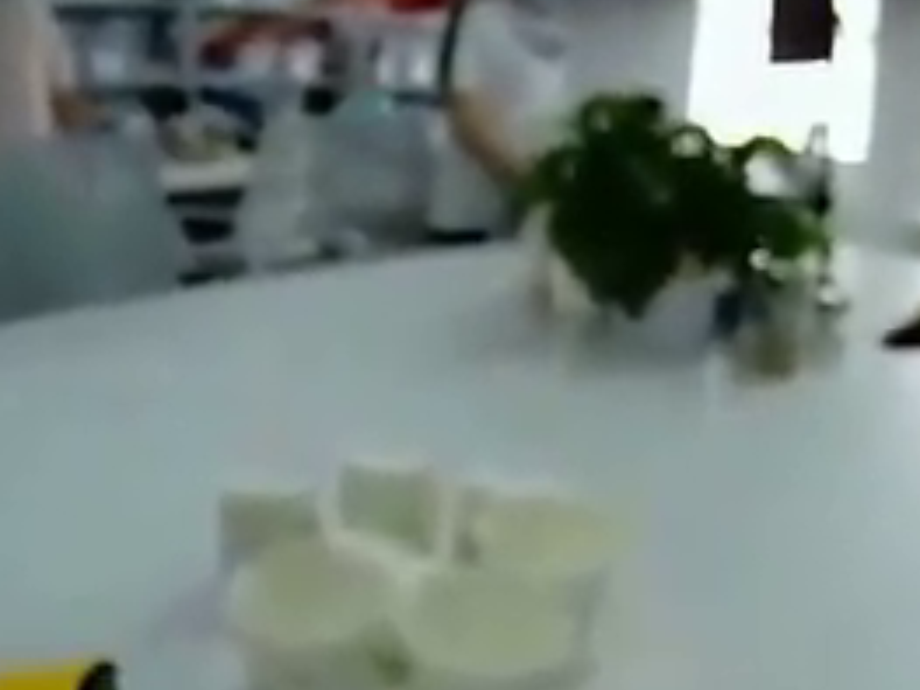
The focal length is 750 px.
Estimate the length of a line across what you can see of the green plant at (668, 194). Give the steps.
Physical span ≈ 29.6 cm
Endpoints: (556, 250), (775, 141)
Span in pixels = √((775 - 556)² + (250 - 141)²) = 245 px
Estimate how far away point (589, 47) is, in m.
5.901
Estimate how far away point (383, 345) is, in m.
0.881
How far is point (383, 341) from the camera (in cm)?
89.3
